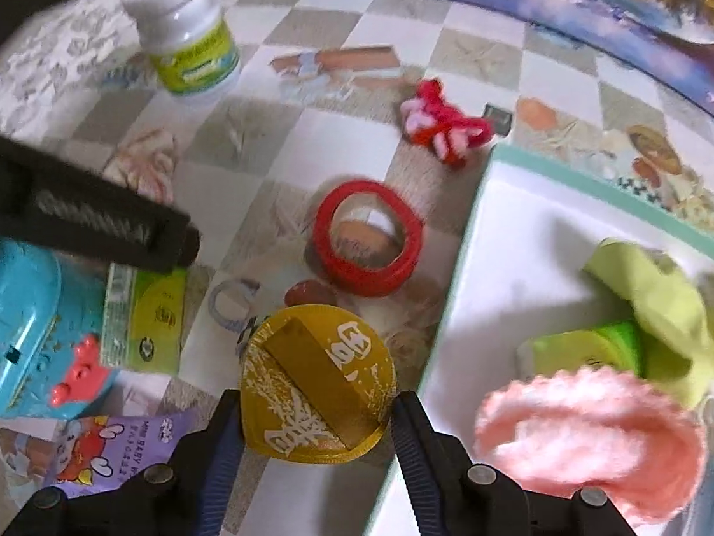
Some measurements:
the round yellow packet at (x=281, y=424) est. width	47 millimetres
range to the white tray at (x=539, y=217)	186 millimetres
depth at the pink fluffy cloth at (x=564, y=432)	118 millimetres
